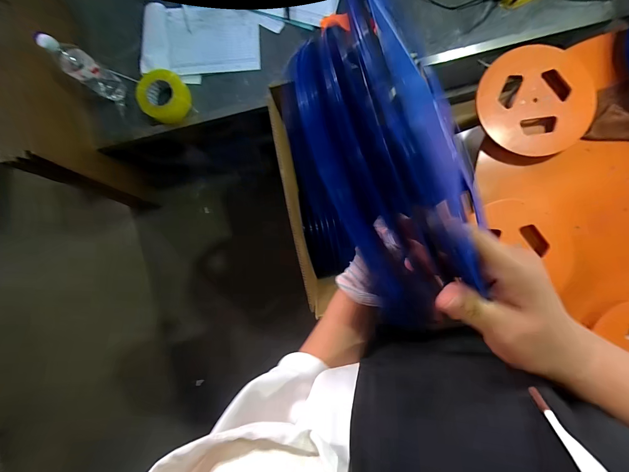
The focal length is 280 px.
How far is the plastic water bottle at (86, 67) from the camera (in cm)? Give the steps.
Edges: (34, 36), (126, 97)
Real span ≈ 29.6 cm
Span in pixels = √((126 − 34)² + (97 − 36)²) = 110 px
Distance = focal length × real span ÷ span in pixels = 280 × 29.6 ÷ 110 = 75.3 cm
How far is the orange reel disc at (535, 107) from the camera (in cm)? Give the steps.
Edges: (475, 100), (597, 100)
Real span ≈ 30.3 cm
Span in pixels = 597 − 475 = 122 px
Distance = focal length × real span ÷ span in pixels = 280 × 30.3 ÷ 122 = 69.5 cm
